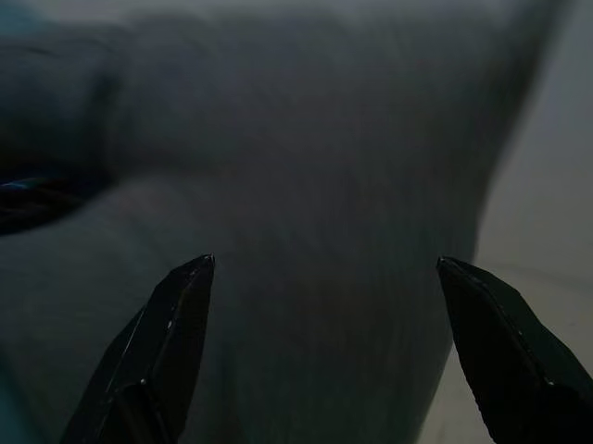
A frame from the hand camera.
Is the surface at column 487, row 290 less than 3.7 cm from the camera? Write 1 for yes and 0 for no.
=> 0
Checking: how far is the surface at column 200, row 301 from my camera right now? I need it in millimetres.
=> 98 mm.
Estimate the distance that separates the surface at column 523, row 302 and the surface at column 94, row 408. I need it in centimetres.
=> 8.8 cm.
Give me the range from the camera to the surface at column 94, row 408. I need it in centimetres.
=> 6.3 cm.
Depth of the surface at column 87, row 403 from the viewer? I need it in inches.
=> 2.6 in.
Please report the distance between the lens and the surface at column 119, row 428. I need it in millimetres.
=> 64 mm.
